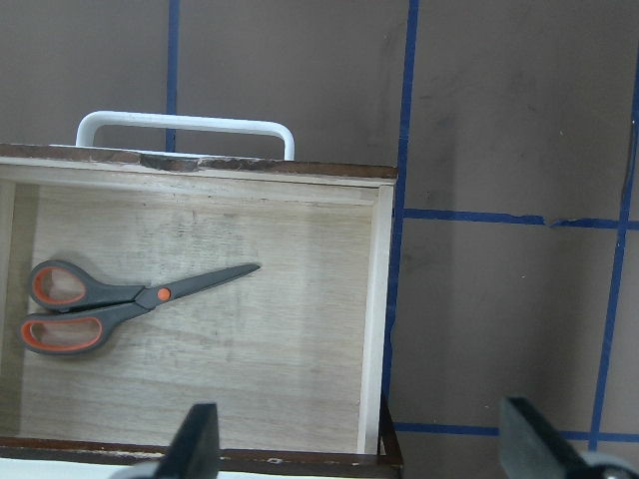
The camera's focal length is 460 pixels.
does the tool need to go right to center on the scissors
(yes/no) no
